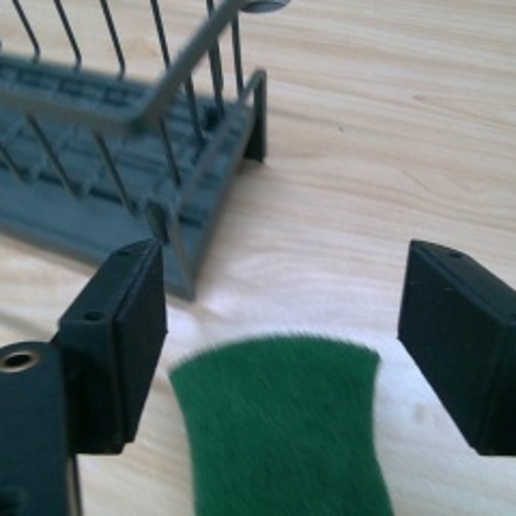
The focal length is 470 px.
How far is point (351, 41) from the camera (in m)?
0.312
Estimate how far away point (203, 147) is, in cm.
20.4
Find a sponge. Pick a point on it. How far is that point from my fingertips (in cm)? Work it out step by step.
Where the fingertips would meet: pixel (283, 285), depth ≈ 11.2 cm
Sponge: pixel (280, 424), depth ≈ 15.3 cm
Forward = object depth - fingertip depth = 15.3 - 11.2 = 4.1 cm
Right of the fingertips ≈ 0.2 cm
Down from the fingertips ≈ 4.8 cm
Straight-line distance = √(forward² + right² + down²) = √(4.1² + 0.2² + 4.8²) = 6.3 cm
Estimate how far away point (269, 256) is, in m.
0.222
